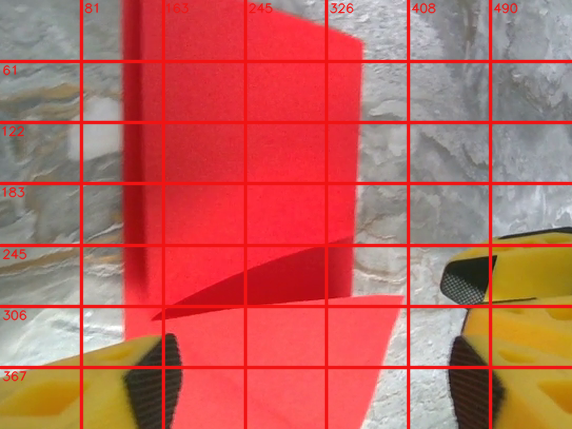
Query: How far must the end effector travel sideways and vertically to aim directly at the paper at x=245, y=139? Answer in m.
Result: 0.02 left, 0.03 up
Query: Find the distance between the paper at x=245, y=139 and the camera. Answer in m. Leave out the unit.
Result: 0.14
